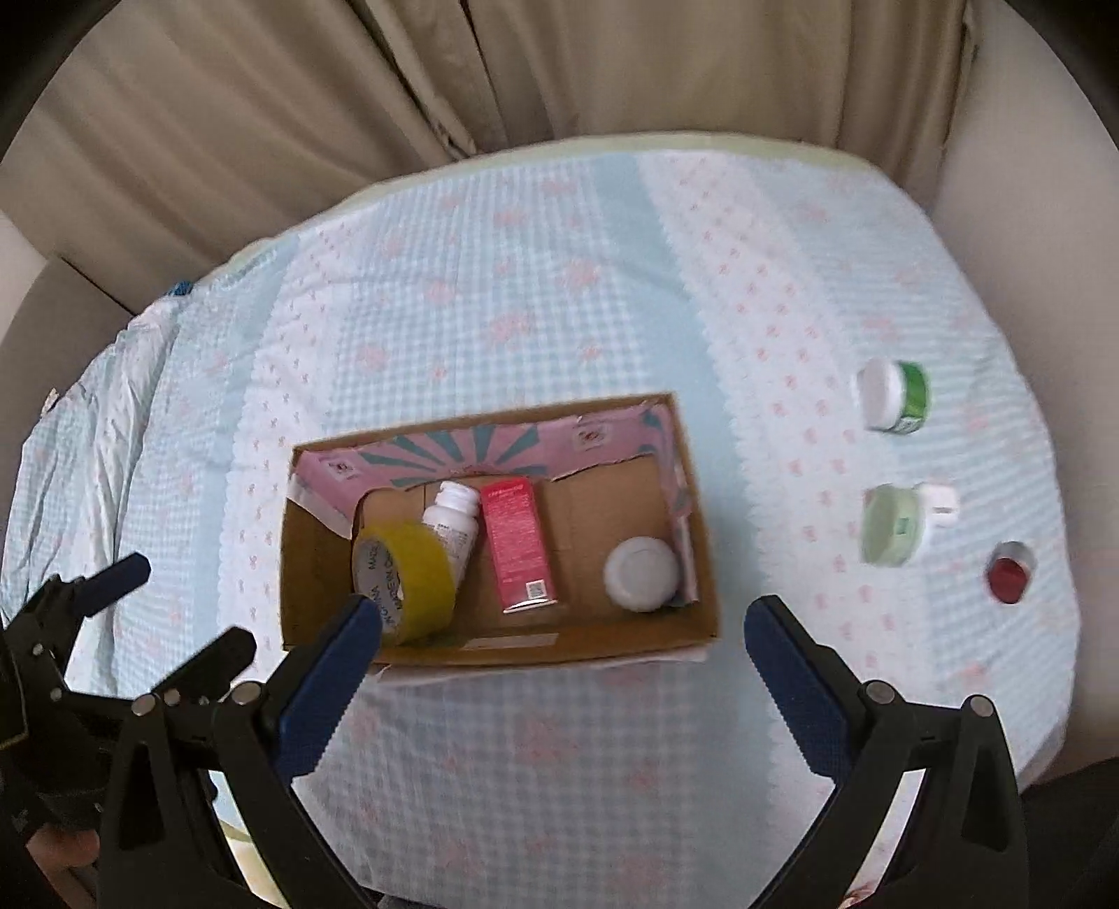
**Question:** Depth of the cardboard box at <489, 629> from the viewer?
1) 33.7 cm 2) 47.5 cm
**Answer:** 1) 33.7 cm

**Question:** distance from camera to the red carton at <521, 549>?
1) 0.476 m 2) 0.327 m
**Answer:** 2) 0.327 m

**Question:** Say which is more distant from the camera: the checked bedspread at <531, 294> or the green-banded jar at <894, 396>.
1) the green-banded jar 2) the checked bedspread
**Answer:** 2) the checked bedspread

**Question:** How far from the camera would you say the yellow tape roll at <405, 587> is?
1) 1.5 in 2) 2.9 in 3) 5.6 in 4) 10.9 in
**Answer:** 4) 10.9 in

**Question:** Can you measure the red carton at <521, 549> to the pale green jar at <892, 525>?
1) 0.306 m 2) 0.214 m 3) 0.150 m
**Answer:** 1) 0.306 m

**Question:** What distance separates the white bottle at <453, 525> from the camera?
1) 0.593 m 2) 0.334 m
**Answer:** 2) 0.334 m

